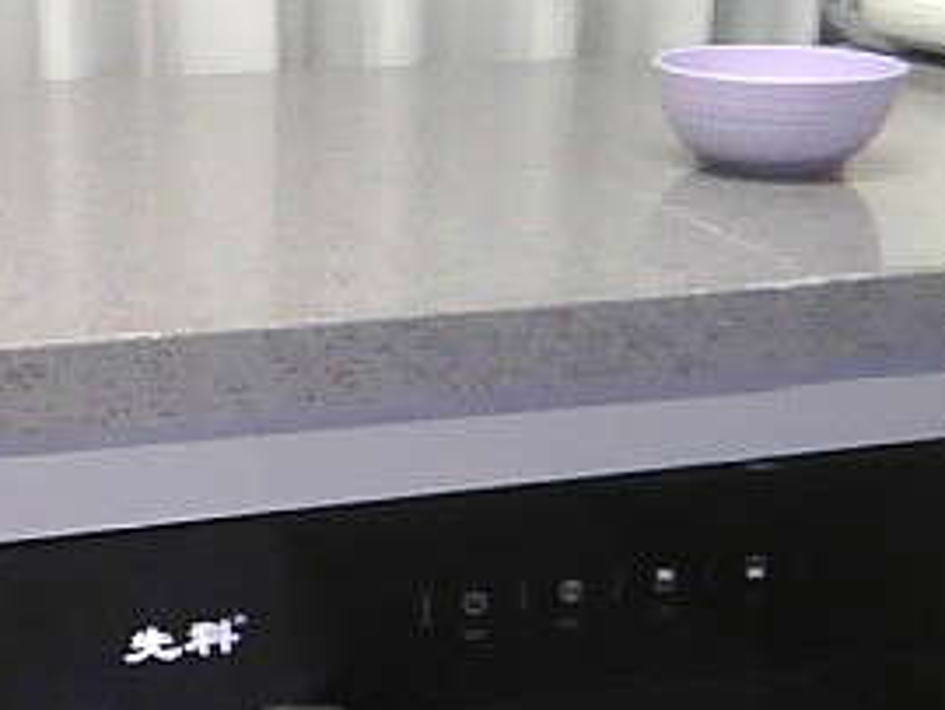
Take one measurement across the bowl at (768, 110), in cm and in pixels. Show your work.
Actual size ~ 11.3 cm
Edge pixels: (666, 110), (890, 110)
Size in pixels = 890 - 666 = 224 px
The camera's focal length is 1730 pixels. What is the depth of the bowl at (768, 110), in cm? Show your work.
Distance = focal length * actual size / size in pixels = 1730 * 11.3 / 224 = 87.3 cm
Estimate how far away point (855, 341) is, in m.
0.763
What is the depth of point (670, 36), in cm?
139.9
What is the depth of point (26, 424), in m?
0.678
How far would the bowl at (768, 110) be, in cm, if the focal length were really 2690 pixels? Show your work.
Distance = focal length * actual size / size in pixels = 2690 * 11.3 / 224 = 135.7 cm
